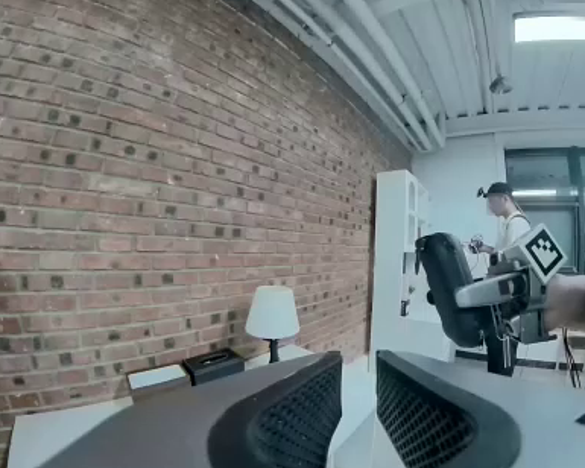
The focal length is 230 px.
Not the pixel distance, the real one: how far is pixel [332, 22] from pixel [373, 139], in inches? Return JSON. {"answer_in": 42.2}
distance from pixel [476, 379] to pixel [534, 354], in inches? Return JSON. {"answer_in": 123.6}
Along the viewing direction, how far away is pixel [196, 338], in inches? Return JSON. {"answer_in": 34.7}
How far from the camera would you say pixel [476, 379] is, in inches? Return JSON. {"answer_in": 2.2}
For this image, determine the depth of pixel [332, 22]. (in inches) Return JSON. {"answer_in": 40.7}
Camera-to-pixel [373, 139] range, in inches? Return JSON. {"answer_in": 74.5}
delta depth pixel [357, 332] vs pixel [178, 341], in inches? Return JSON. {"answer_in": 34.3}
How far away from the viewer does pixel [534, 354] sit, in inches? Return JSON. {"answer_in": 56.8}
